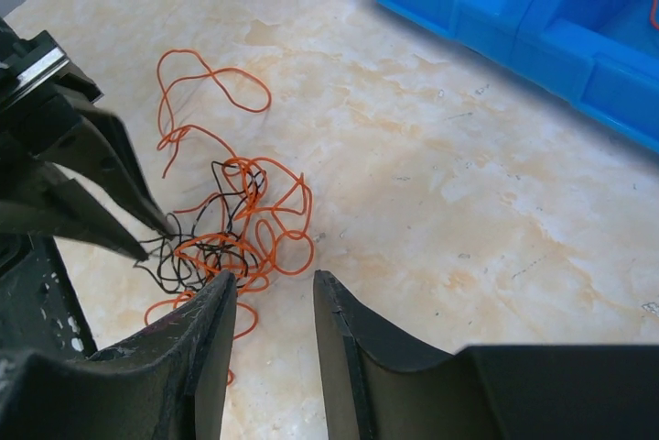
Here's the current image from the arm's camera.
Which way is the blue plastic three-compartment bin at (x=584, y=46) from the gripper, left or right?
right
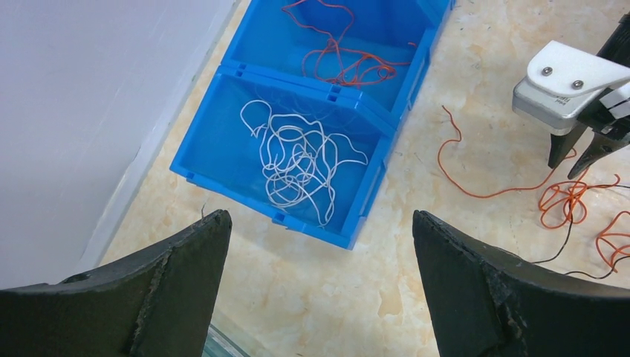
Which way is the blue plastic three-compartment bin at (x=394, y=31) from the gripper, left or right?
right
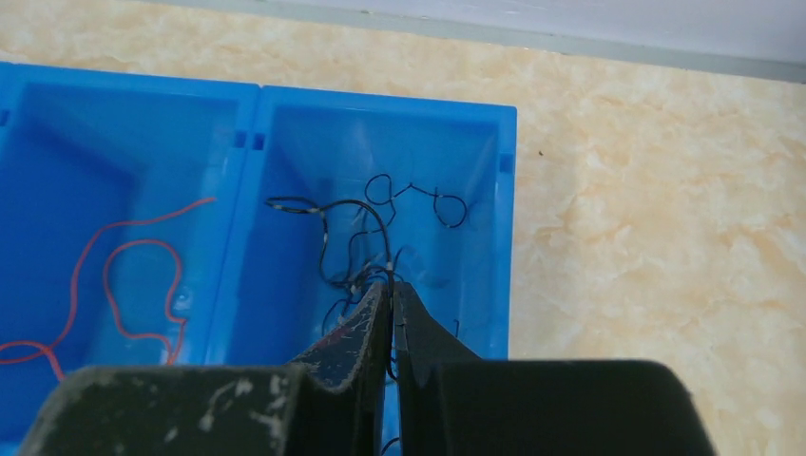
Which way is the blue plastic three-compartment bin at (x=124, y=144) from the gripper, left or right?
left
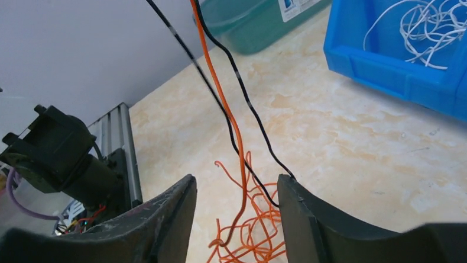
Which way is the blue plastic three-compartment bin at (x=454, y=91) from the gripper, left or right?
right
